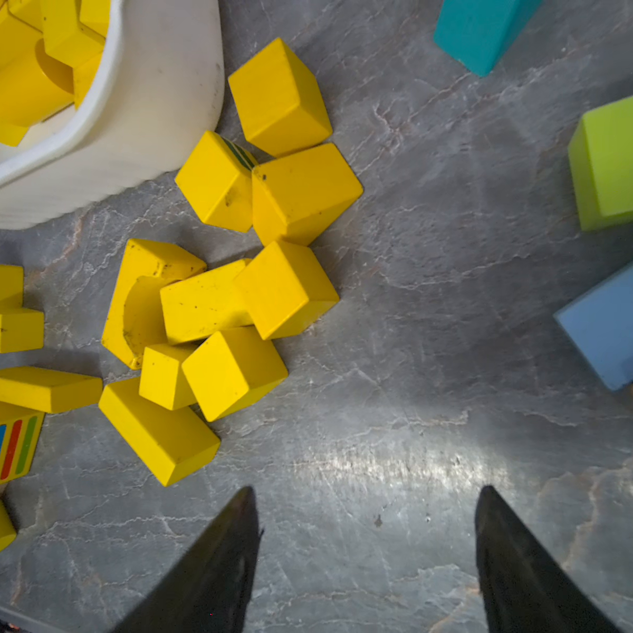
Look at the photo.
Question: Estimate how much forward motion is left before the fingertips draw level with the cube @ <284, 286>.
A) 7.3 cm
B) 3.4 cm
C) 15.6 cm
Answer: A

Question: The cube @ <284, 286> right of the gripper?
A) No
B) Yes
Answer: A

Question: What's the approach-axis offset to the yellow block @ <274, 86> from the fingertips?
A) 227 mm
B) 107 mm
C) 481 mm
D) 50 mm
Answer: B

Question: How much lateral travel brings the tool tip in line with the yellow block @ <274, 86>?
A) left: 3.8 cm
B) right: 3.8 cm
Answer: A

